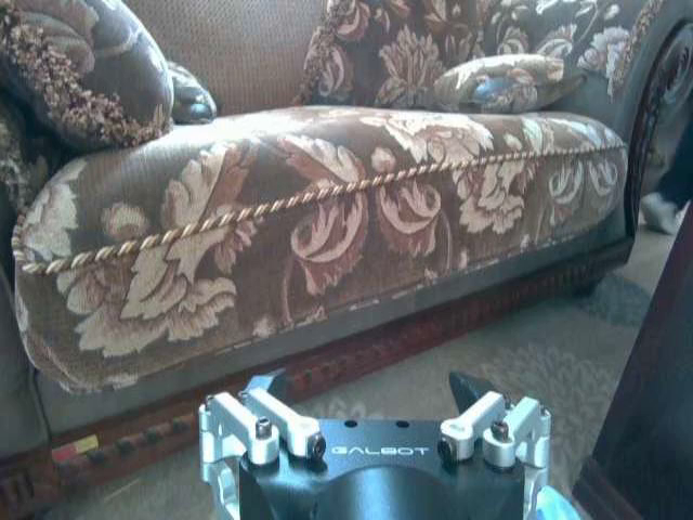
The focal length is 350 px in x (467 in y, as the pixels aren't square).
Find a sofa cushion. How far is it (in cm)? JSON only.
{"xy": [230, 233], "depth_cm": 48.4}
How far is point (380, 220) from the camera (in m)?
0.591
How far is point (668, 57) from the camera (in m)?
0.988
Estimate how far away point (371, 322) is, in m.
0.760
